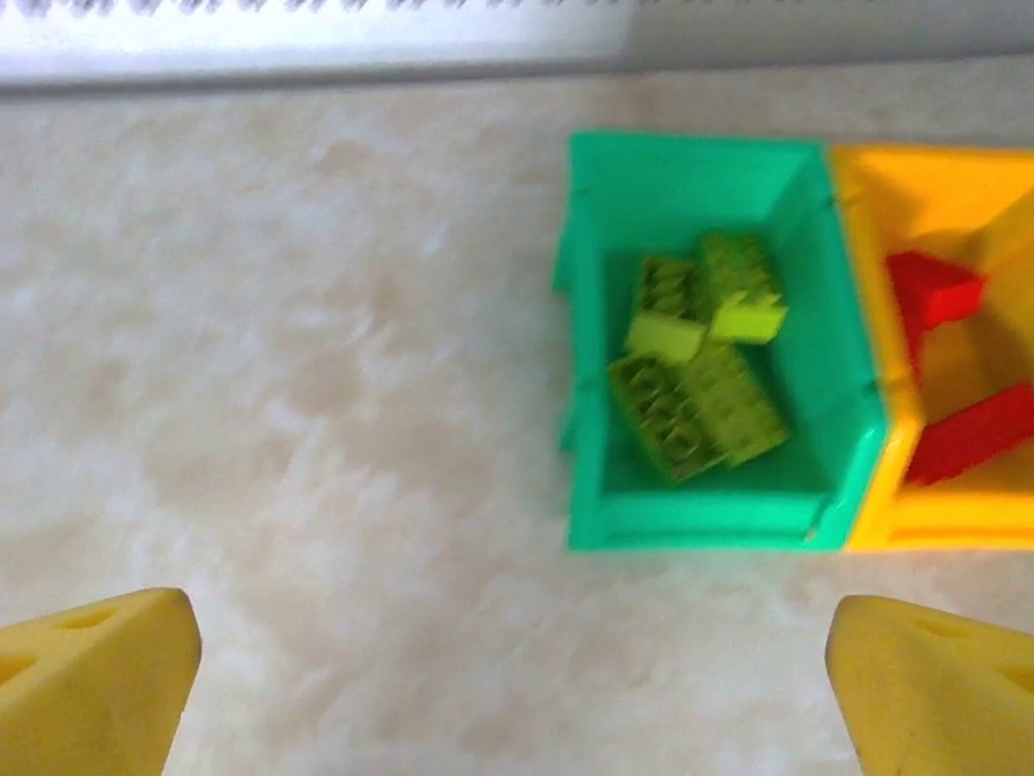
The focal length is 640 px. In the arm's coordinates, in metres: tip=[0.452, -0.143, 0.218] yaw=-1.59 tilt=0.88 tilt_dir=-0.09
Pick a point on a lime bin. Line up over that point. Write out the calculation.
Lime bin: pixel (711, 521)
Spot straight below the gripper: (471, 659)
Offset right in the image ~ 0.098 m
Offset up in the image ~ 0.053 m
Image right, in the arm's axes = (cos(yaw), sin(yaw)) = (cos(-1.59), sin(-1.59)) = (-0.019, -1.000)
Image up, in the arm's axes = (-sin(yaw), cos(yaw)) = (1.000, -0.019)
Move = offset right * image right + offset up * image up = 0.098 * (-0.019, -1.000) + 0.053 * (1.000, -0.019) = (0.051, -0.099) m
New position = tip + move = (0.452, -0.143) + (0.051, -0.099) = (0.503, -0.242) m
Distance to move = sqrt(0.051**2 + (-0.099)**2) = 0.111 m
Already lined up (within 0.02 m)? 0.111 >= 0.02, so no
